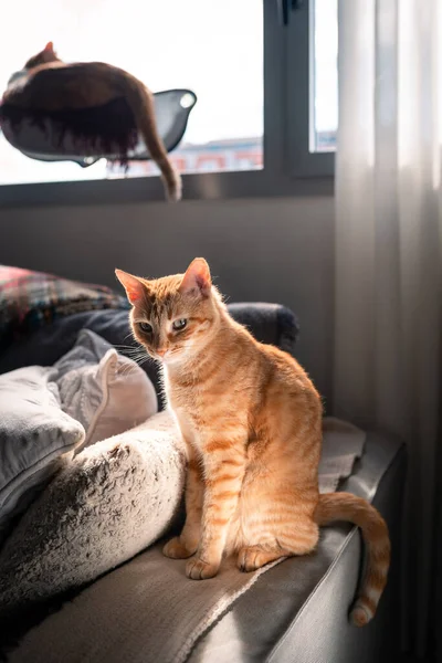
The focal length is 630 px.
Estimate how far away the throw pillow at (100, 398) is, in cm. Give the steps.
Edges: (81, 329), (125, 430)
Real size ≈ 22.0 cm
Size in the image = √((125 - 81)² + (430 - 329)²) = 110 px
Distance = focal length × real size / size in the image = 630 × 22.0 / 110 = 126.0 cm
